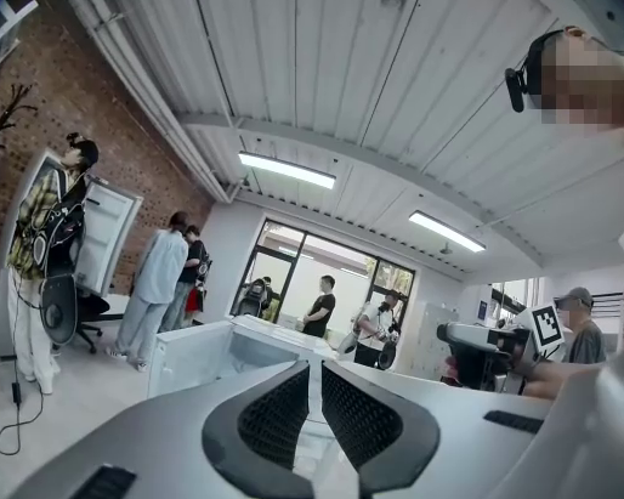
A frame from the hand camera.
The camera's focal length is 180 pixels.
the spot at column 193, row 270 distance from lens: 2.18 m
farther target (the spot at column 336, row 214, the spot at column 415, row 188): The spot at column 336, row 214
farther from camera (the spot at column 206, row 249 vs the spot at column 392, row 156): The spot at column 206, row 249
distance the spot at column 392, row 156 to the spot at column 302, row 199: 1.92 m
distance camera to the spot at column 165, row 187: 2.36 m
